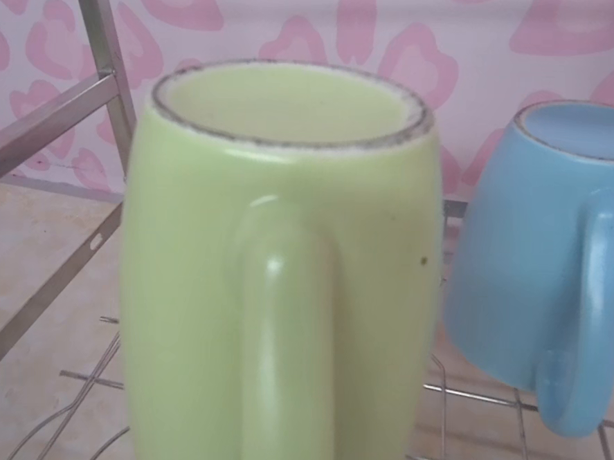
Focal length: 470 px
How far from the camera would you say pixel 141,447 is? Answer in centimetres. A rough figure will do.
Somewhere near 10 centimetres.

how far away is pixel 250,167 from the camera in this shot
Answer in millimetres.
That's 69 millimetres.

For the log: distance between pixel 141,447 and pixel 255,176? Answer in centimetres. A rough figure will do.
Roughly 6 centimetres.

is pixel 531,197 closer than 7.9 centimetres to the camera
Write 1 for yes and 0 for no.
0

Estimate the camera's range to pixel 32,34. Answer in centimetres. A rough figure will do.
The depth is 41 centimetres.

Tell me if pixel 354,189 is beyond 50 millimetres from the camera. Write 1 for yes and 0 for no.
1

